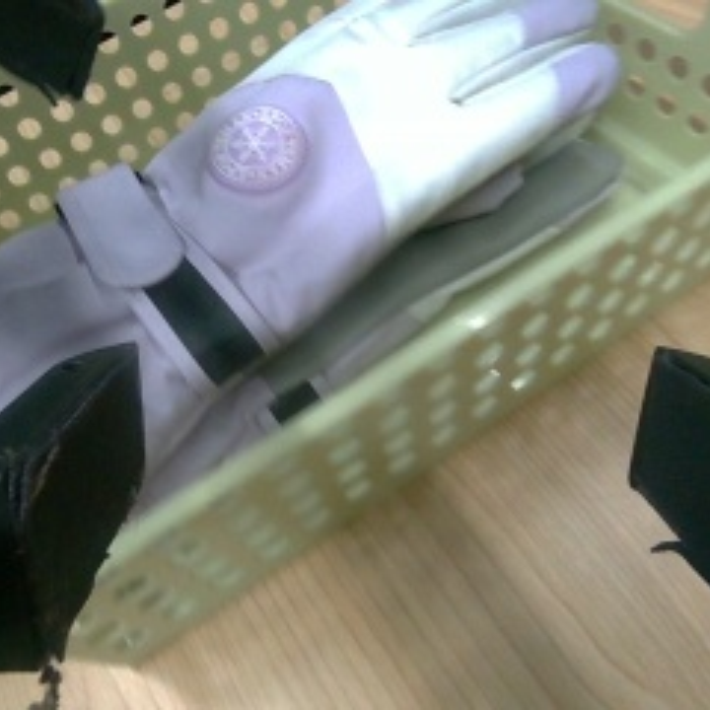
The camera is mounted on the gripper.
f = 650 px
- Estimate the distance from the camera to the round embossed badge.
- 19.1 centimetres
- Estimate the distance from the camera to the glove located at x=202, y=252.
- 18.1 centimetres
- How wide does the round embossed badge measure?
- 2.9 centimetres
